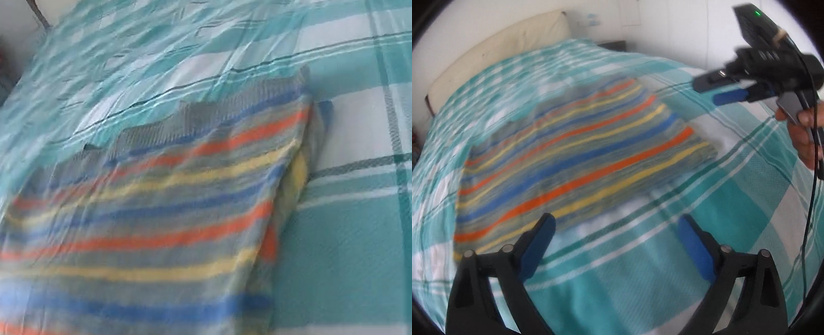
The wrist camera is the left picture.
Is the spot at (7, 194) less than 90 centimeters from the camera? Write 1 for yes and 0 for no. 1
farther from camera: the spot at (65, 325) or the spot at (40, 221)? spot at (40, 221)
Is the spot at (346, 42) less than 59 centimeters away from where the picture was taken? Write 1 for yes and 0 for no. 1
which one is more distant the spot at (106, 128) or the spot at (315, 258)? spot at (106, 128)
